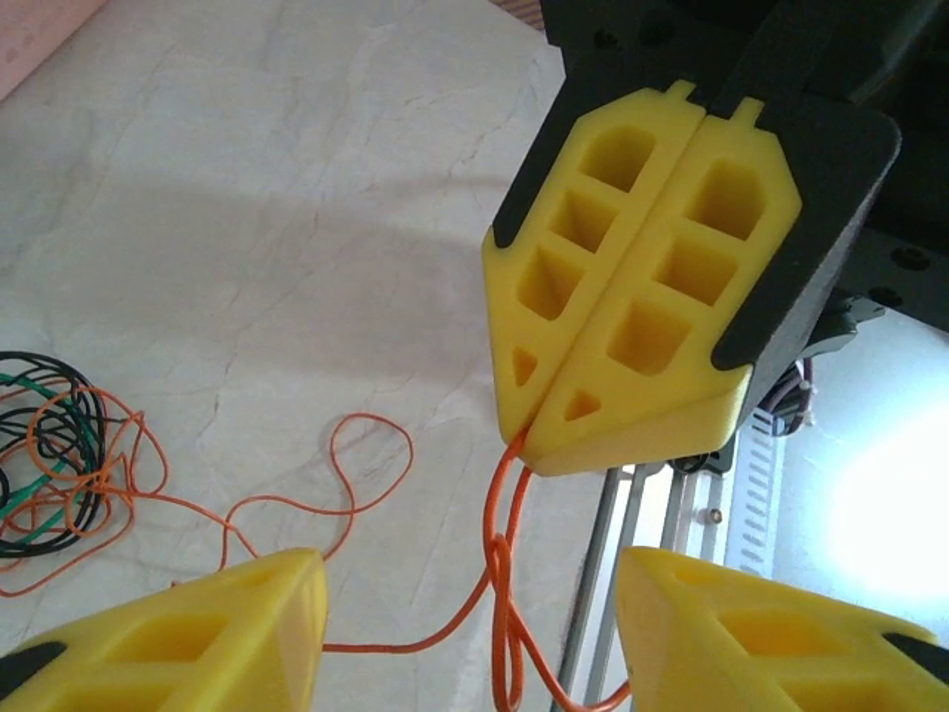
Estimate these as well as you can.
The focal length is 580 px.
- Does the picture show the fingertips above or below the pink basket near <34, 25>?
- Below
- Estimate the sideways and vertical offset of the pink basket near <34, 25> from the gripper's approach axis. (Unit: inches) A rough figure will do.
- Left 10 in, up 4 in
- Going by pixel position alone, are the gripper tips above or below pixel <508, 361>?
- Below
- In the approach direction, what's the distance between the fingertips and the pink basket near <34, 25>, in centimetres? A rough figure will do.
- 32 cm
